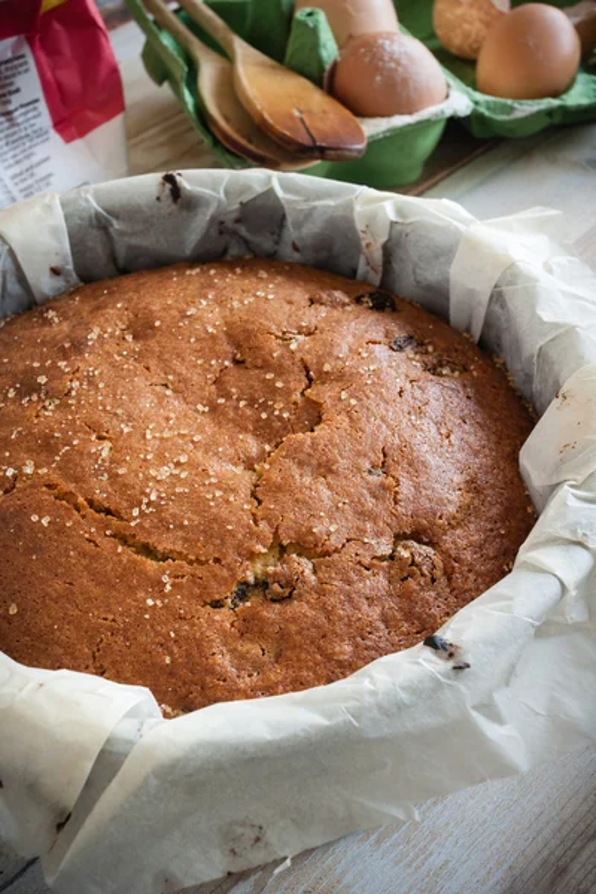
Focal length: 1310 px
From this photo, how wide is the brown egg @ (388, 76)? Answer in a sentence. I'd estimate 0.046 m.
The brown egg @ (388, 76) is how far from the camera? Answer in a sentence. The brown egg @ (388, 76) sits about 0.534 m away.
